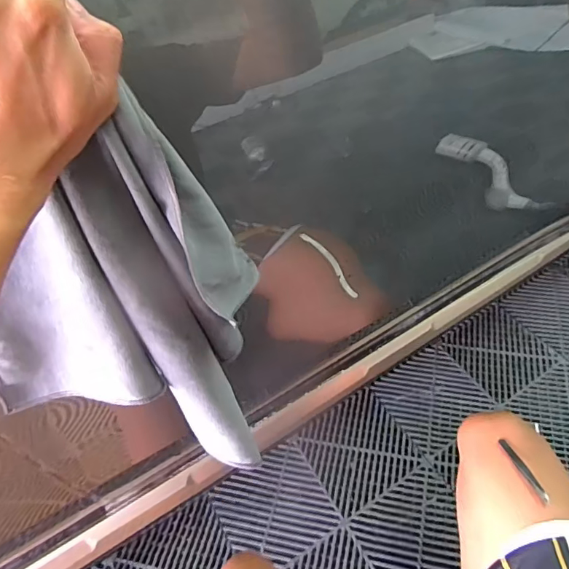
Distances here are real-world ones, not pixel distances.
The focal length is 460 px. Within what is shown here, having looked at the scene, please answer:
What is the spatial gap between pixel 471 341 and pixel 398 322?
0.450 meters

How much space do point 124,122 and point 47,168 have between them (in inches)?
2.05

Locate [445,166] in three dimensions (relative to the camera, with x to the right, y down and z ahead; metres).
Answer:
(0.514, -0.377, 1.427)

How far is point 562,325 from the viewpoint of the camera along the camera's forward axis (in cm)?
110.0

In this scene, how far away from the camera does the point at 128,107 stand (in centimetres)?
26.3

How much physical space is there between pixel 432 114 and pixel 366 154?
25.2 centimetres

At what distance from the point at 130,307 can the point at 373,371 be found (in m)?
0.523

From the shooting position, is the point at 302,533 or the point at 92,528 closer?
the point at 92,528

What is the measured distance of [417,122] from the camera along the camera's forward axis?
4.969 ft

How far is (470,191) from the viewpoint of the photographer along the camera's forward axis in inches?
53.84

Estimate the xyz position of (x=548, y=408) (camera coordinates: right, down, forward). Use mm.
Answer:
(579, 270, 977)

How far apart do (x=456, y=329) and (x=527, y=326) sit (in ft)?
0.595

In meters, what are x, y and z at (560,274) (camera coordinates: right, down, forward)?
(0.769, -0.029, 1.228)

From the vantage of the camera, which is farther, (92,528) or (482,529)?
(92,528)

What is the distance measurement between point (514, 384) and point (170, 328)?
3.105 ft

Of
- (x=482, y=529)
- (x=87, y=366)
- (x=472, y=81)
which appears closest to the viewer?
(x=87, y=366)

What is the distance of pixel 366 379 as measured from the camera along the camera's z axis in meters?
0.756

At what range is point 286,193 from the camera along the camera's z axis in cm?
160.2

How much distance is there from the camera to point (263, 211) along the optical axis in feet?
5.271

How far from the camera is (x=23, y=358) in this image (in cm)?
33.1

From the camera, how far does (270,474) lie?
1.004m

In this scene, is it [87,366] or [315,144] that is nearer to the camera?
[87,366]

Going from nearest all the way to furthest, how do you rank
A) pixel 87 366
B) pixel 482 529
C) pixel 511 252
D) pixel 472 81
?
pixel 87 366, pixel 482 529, pixel 511 252, pixel 472 81
